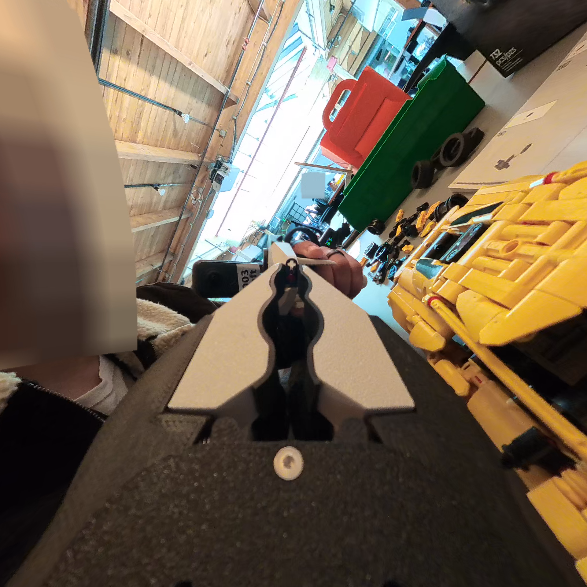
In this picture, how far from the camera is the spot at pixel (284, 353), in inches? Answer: approx. 16.3in
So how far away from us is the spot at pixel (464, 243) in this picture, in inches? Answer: approx. 4.9in
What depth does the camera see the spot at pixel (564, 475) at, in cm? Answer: approx. 6.6cm
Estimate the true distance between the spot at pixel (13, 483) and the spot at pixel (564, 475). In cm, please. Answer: approx. 31.4cm
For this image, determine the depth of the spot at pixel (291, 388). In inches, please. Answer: approx. 14.2in
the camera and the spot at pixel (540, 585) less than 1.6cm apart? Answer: nope
